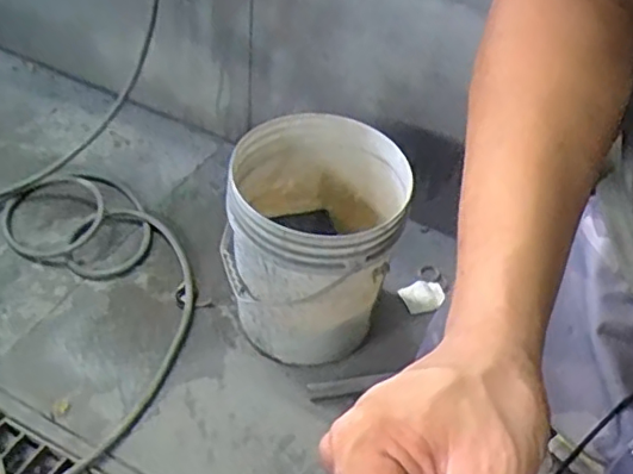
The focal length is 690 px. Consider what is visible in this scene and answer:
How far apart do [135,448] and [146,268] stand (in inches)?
13.80

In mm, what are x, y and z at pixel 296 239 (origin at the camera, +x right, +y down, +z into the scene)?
(-29, 4, 1006)

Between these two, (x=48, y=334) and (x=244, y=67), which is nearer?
(x=48, y=334)

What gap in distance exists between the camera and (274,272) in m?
1.090

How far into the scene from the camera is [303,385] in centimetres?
124.5

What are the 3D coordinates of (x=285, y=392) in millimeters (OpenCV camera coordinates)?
(-55, 276, 1234)

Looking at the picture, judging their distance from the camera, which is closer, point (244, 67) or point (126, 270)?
point (126, 270)

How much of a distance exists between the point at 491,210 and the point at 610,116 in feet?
0.304

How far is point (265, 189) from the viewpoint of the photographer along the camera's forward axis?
1.259 metres

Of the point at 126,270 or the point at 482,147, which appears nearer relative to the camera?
the point at 482,147

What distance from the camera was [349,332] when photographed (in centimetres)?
124.4

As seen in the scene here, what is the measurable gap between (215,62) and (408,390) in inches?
54.86

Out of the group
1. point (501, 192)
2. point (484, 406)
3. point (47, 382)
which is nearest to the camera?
point (484, 406)

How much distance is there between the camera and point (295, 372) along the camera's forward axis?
126.4cm

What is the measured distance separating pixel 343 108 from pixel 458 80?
232mm

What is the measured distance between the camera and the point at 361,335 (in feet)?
4.246

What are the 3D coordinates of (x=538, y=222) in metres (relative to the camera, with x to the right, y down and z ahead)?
(0.102, -0.007, 0.319)

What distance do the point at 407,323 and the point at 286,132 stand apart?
44.0cm

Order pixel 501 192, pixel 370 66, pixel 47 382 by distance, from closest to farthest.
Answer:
pixel 501 192, pixel 47 382, pixel 370 66

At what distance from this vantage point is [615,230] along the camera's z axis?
0.491m

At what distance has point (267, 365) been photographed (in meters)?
1.263

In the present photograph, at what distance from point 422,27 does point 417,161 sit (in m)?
0.253

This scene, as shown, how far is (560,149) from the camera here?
1.117 ft
